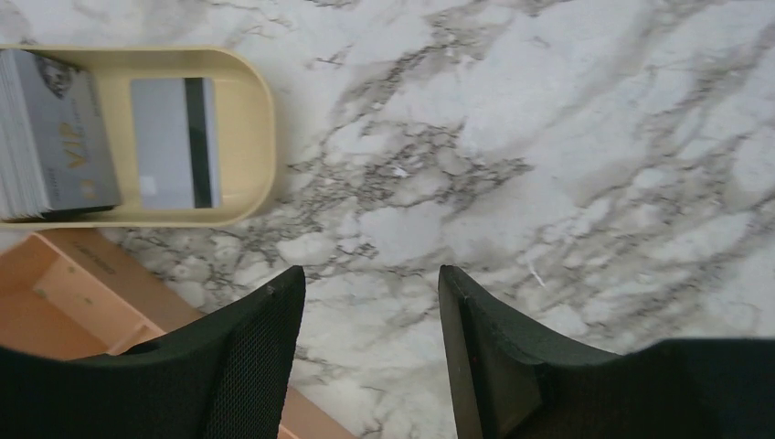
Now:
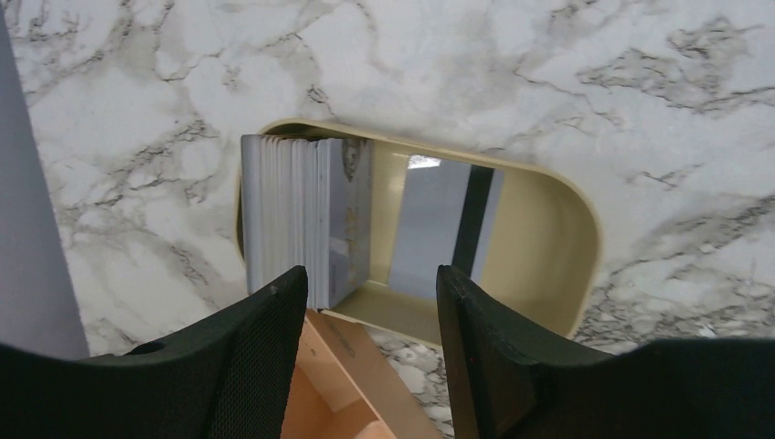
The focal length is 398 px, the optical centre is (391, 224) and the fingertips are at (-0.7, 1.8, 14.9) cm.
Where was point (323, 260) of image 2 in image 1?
[32, 161]
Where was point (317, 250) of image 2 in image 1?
[24, 151]
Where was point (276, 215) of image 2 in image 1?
out of view
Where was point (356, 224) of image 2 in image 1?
[83, 142]
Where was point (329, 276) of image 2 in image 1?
[44, 178]
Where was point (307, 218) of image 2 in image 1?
[7, 122]
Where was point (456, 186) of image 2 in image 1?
[176, 99]
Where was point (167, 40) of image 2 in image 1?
out of view
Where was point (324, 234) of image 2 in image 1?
[28, 137]
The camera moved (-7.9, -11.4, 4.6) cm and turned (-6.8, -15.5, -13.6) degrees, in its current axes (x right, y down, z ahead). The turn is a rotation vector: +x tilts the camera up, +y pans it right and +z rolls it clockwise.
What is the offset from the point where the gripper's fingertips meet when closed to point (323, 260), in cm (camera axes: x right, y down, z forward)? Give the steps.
Same point in image 1: (32, 161)
Lens distortion: small
With the camera's turn undone = (32, 161) rotated by (6.8, 15.5, 13.6) degrees = (208, 66)
Shift in y = 66 - 260 = -194 px
Pixels from centre = 66 - 224 = -158 px
Depth = (focal length * move down - pixels from centre * move ahead) / shift = (398 * (-11.4) - (-158) * 4.6) / (-194) = (-4537.2 - (-726.8)) / (-194) = -3810.4 / (-194) = 19.6 cm
Right of the camera = (x - centre x) * depth / focal length = (323 - 391) * 19.6 / 398 = -3.3 cm
Down from the camera = (y - centre y) * depth / focal length = (260 - 224) * 19.6 / 398 = 1.8 cm
Offset = (right, down, depth) - fingertips = (-3.3, 1.8, 19.6) - (-0.7, 1.8, 14.9) = (-2.6, 0.0, 4.7) cm
Would closing now pinch that exact spot? no
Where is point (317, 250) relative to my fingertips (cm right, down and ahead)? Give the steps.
Same point in image 1: (24, 151)
Lens distortion: small
With the camera's turn undone = (24, 151) rotated by (6.8, 15.5, 13.6) degrees = (204, 56)
Shift in y = 56 - 250 = -194 px
Pixels from centre = 56 - 224 = -168 px
Depth = (focal length * move down - pixels from centre * move ahead) / shift = (398 * (-11.4) - (-168) * 4.6) / (-194) = (-4537.2 - (-772.8)) / (-194) = -3764.4 / (-194) = 19.4 cm
Right of the camera = (x - centre x) * depth / focal length = (317 - 391) * 19.4 / 398 = -3.6 cm
Down from the camera = (y - centre y) * depth / focal length = (250 - 224) * 19.4 / 398 = 1.3 cm
Offset = (right, down, depth) - fingertips = (-3.6, 1.3, 19.4) - (-0.7, 1.8, 14.9) = (-2.9, -0.5, 4.5) cm
Would closing now pinch that exact spot? no
